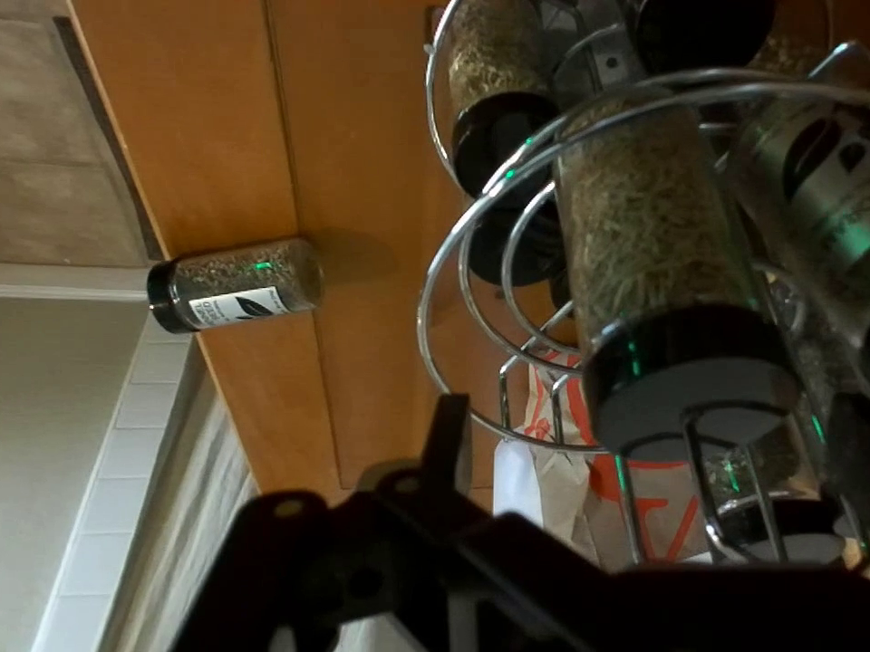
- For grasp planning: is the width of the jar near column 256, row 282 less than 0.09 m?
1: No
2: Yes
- 2
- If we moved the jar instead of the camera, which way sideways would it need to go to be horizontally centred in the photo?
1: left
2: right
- 2
